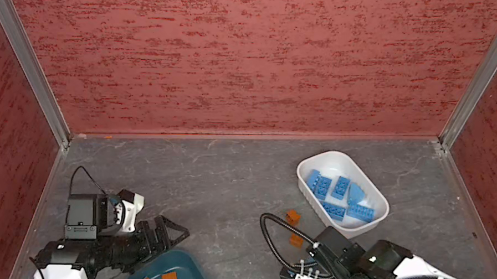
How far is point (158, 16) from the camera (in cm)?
97.0
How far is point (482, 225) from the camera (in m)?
1.114
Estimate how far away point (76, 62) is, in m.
1.082
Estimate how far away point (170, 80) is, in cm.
112.2
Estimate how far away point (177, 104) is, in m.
1.191
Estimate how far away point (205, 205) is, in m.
1.090
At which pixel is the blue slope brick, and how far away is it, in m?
(355, 194), 1.098 m
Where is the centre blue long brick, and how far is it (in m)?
(339, 190), 1.098 m
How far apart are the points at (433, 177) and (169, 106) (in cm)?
80.1
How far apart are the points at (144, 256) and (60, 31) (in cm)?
65.1
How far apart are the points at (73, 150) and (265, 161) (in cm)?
58.8
